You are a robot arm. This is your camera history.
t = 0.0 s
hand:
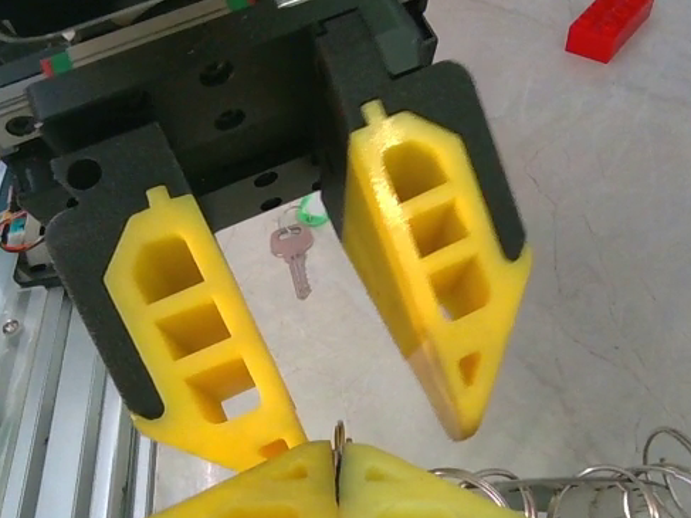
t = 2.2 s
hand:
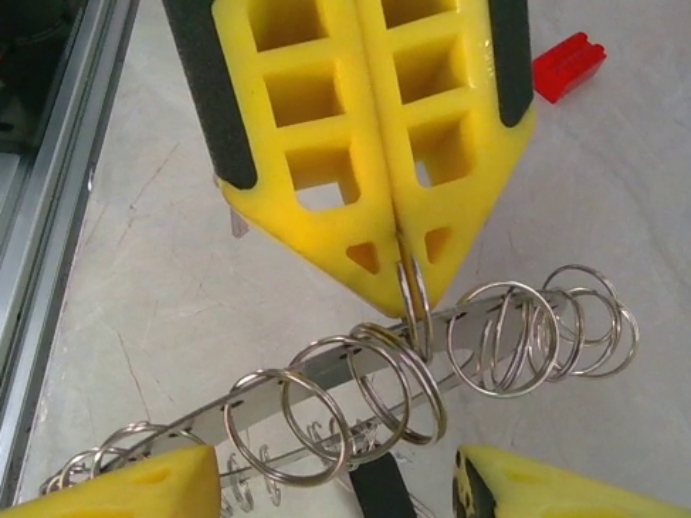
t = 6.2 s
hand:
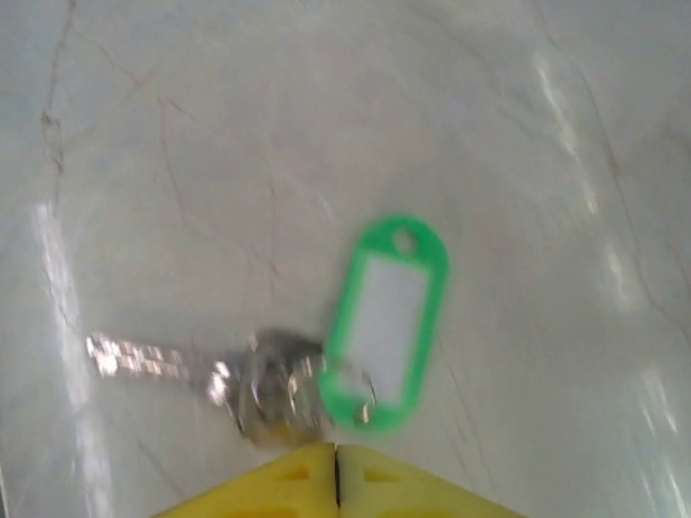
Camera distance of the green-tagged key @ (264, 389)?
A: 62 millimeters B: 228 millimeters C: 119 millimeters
C: 119 millimeters
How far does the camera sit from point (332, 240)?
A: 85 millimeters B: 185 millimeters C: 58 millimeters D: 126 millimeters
D: 126 millimeters
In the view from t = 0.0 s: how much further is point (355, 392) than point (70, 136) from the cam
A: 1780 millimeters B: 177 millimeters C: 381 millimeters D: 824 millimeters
B: 177 millimeters
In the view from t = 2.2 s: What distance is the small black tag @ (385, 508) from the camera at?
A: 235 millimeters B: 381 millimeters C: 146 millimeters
A: 235 millimeters
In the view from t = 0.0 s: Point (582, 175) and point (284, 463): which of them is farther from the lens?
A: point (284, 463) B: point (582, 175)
B: point (582, 175)
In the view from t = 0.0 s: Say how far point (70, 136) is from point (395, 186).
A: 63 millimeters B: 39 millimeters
A: 63 millimeters
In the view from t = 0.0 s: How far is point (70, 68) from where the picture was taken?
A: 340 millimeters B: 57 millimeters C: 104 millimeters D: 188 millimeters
C: 104 millimeters
